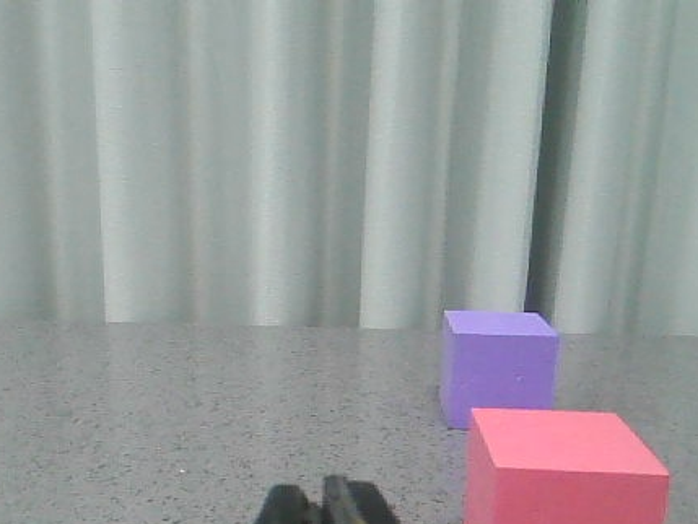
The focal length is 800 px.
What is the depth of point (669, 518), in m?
0.375
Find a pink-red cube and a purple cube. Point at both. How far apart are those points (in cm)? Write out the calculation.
Pink-red cube: pixel (565, 487), depth ≈ 27.9 cm
Purple cube: pixel (500, 353), depth ≈ 46.7 cm
Offset in the image plane ≈ 5.1 cm
Depth offset = 46.7 - 27.9 = 18.8 cm
Distance = √(offset in the image plane² + depth offset²) = √(5.1² + 18.8²) = 19.5 cm
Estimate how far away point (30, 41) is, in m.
0.691
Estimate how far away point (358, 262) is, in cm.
73.2
